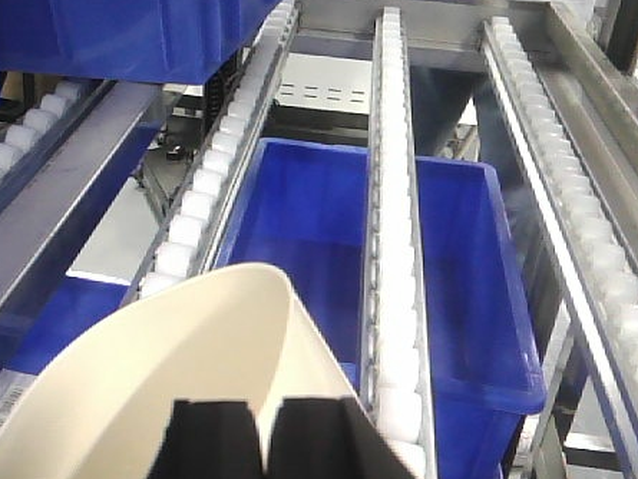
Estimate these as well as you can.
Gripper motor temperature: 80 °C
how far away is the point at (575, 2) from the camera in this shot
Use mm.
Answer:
The estimated depth of the point at (575, 2) from the camera is 1237 mm.
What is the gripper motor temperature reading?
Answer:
80 °C
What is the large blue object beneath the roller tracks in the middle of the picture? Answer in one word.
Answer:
Bin
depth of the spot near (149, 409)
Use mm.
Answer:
The spot near (149, 409) sits 317 mm from the camera.
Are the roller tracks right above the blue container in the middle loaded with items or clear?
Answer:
The roller tracks above the blue container are clear.
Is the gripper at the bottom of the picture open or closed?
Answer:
Nearly closed
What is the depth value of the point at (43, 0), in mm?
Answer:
The distance from the camera to the point at (43, 0) is 586 mm.
